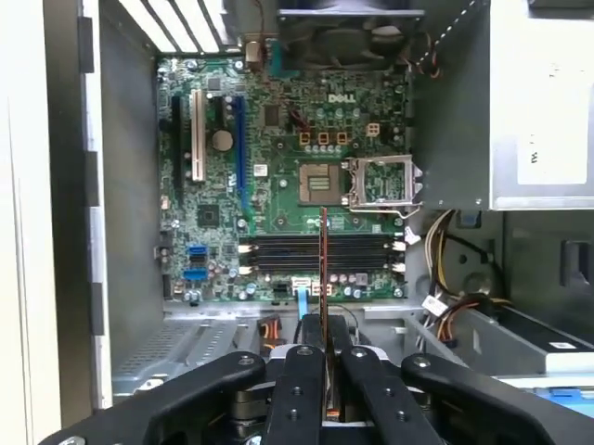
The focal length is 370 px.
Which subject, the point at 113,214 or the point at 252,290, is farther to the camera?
the point at 252,290

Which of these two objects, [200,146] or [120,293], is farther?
[200,146]

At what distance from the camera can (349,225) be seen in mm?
370

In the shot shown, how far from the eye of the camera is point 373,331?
0.390m

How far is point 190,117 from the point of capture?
0.357 m

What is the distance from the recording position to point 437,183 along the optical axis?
1.014 ft

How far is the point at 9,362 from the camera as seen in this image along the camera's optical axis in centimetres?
38.5

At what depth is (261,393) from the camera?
0.342 ft

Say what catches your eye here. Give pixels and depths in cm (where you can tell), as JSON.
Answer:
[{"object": "CPU socket", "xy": [380, 181], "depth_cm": 36.8}, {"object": "ram", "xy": [324, 269]}, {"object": "green motherboard", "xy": [270, 149], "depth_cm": 36.4}]

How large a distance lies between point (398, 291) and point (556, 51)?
0.777 feet

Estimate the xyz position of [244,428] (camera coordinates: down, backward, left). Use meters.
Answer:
(0.058, -0.105, 0.015)

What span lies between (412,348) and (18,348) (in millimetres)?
412

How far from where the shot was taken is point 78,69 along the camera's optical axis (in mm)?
204

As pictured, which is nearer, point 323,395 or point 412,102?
point 323,395

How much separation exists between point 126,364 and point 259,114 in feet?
0.818

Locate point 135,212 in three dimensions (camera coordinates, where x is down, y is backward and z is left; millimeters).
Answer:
(-12, -316, 140)

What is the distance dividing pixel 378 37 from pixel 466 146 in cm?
9.8

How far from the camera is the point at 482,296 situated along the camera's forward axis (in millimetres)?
326
